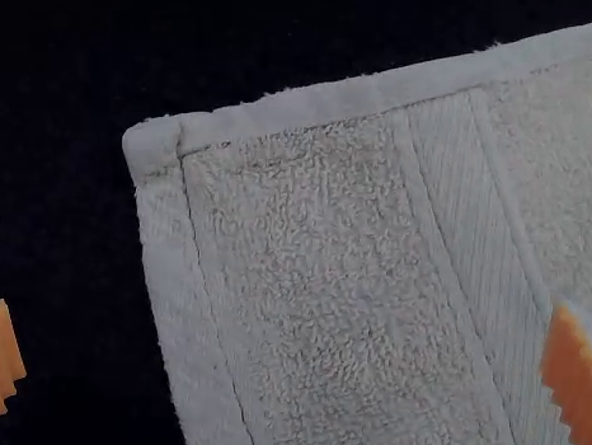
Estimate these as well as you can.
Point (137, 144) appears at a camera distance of 6.2in.
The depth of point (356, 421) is 5.6in.
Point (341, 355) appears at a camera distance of 5.7in.
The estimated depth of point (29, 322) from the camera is 5.5in.
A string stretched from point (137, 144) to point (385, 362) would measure 2.9in.
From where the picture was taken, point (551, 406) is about 5.8in away.
